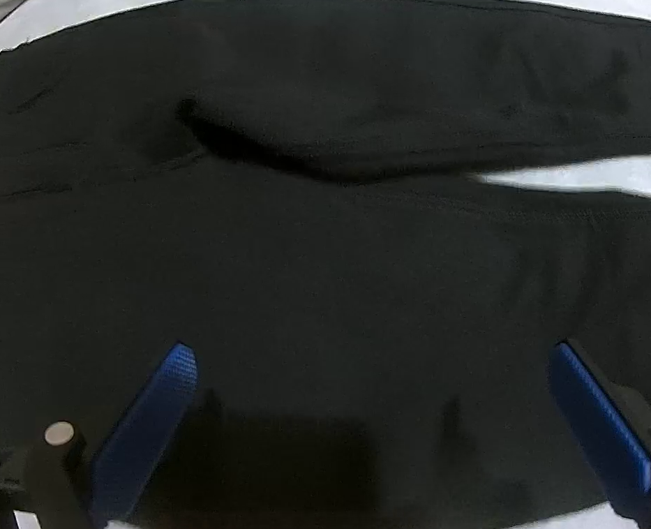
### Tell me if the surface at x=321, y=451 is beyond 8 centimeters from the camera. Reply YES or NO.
YES

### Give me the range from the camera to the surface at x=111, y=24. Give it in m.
0.293 meters

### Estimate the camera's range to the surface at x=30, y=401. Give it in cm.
20.0 centimeters

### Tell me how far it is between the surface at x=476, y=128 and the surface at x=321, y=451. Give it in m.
0.191 meters

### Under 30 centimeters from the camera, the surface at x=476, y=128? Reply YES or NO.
YES

